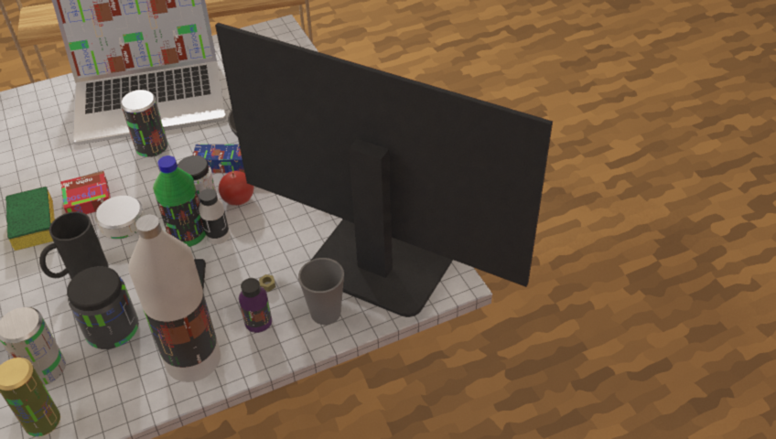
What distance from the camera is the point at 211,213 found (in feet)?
4.700

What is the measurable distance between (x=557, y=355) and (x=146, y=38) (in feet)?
4.259

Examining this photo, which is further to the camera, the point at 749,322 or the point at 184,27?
the point at 749,322

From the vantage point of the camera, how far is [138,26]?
1.792 m

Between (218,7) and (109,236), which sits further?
(218,7)

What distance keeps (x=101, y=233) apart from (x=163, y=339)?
39.0 centimetres

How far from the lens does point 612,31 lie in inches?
128.31

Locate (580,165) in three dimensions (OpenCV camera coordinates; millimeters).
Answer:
(633, -176, 2720)

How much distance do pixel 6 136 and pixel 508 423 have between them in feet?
4.367

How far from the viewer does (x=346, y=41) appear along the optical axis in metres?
3.256

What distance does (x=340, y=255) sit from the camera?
4.744 ft

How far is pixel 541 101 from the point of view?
2.964 m

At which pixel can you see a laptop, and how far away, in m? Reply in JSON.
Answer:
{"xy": [139, 59], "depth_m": 1.824}

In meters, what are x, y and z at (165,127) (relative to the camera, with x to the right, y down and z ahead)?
(-0.459, -0.189, 1.705)

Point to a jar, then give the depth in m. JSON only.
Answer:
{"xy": [102, 307], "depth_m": 1.261}

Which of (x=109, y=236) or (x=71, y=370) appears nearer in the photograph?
(x=71, y=370)

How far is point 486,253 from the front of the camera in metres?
1.282

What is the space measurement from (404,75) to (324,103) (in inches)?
74.76

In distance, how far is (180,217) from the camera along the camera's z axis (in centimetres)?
142.8
